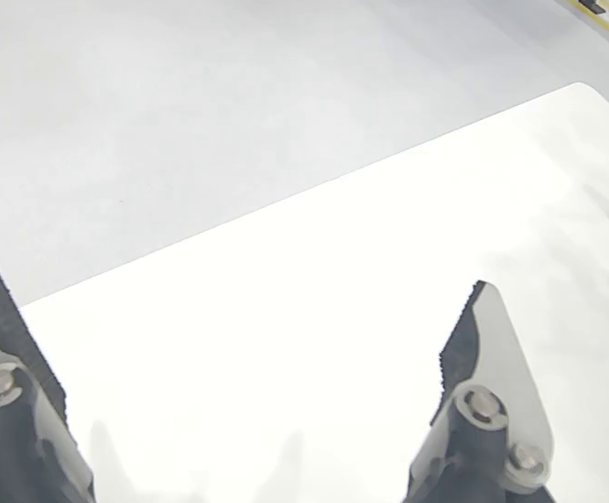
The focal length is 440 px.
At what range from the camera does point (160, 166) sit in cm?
114.7

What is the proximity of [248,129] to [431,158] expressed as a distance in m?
0.921

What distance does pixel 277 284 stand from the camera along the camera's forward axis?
34.4cm

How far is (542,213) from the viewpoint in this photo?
50.4 centimetres

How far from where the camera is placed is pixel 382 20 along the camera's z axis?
191.2cm

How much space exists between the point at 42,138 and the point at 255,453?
111.7cm

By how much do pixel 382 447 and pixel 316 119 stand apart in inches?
49.60

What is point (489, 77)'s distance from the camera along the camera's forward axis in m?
1.911

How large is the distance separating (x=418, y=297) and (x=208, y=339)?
186mm

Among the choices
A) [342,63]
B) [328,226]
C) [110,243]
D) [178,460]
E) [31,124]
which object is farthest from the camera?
[342,63]

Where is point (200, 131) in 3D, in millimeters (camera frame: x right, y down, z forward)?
(-302, -348, 1255)

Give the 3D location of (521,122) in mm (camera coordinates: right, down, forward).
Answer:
(272, -162, 584)

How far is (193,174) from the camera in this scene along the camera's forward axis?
1.164 meters

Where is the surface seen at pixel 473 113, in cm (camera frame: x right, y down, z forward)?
(63.1, -51.7, 172.8)

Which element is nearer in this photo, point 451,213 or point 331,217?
point 331,217

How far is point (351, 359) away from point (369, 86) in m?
1.462

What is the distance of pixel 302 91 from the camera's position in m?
1.493

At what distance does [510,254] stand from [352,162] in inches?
37.90

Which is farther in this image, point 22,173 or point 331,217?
point 22,173

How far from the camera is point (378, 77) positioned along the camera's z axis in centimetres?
166.6

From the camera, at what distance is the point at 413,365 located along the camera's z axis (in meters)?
0.351

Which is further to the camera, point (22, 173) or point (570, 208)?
point (22, 173)

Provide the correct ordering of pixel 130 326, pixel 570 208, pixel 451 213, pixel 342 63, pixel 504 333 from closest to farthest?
pixel 504 333
pixel 130 326
pixel 451 213
pixel 570 208
pixel 342 63
